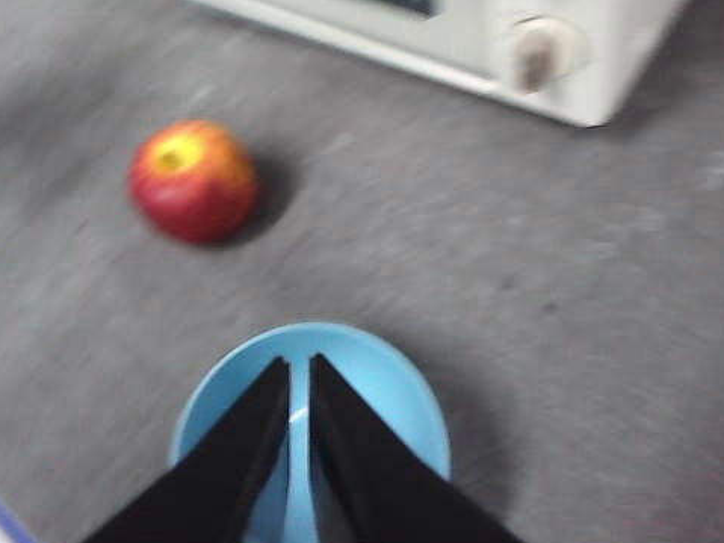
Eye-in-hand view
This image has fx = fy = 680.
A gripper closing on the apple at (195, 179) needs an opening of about 7.0 centimetres.
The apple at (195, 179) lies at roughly 39.0 centimetres from the camera.
